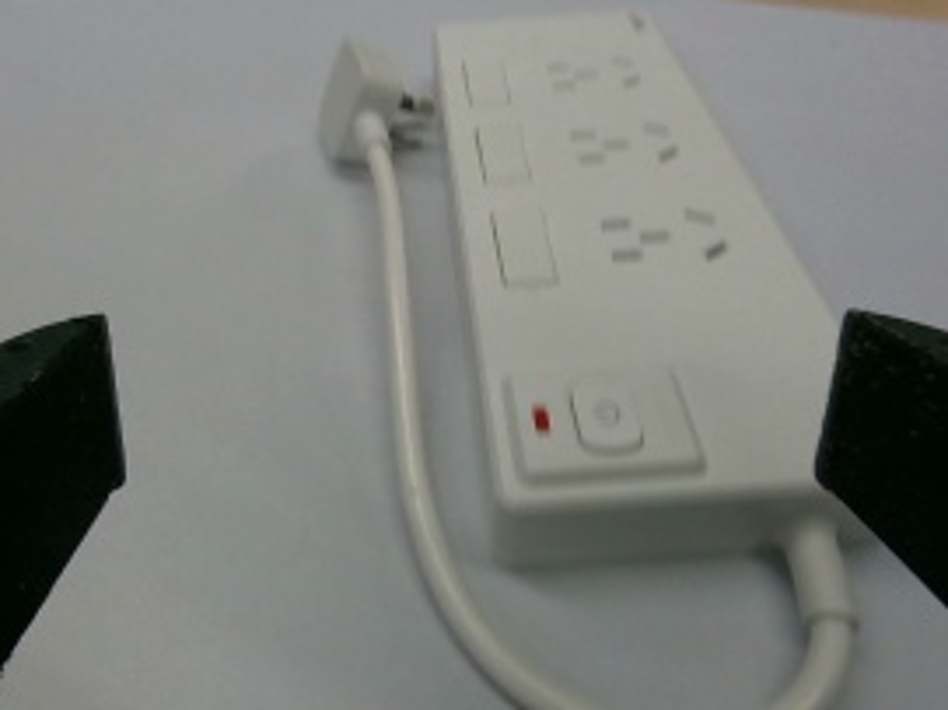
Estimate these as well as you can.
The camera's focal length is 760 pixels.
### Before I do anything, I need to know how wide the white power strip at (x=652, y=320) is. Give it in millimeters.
85 mm

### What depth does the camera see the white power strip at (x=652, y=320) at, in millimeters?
185 mm

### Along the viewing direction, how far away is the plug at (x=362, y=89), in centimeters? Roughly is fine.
25 cm

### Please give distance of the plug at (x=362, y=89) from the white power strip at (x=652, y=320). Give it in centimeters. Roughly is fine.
13 cm

